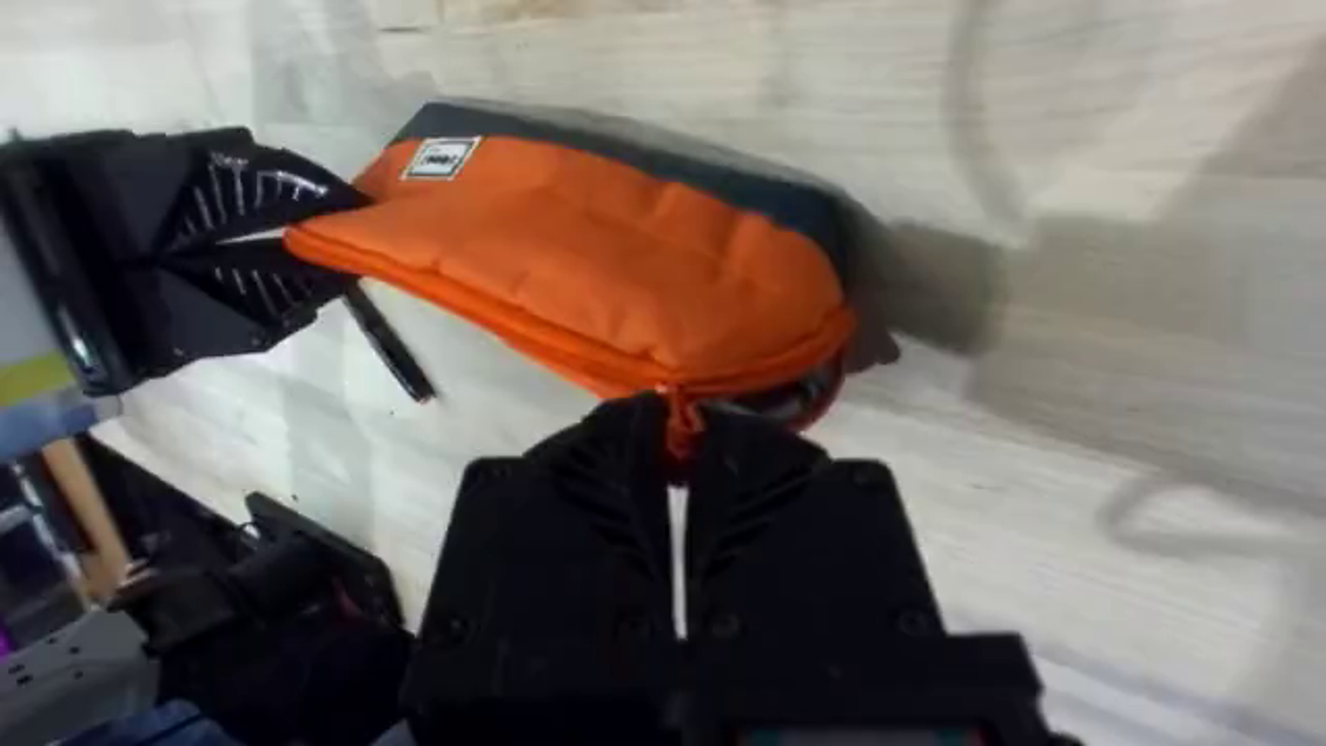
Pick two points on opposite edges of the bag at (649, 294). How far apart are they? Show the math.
Actual span ~ 18.0 cm
Opposite edges: (327, 215), (844, 343)
Span in pixels = sqrt((844 - 327)**2 + (343 - 215)**2) = 533 px
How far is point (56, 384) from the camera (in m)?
0.80
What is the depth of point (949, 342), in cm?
25.0
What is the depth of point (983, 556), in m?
0.28
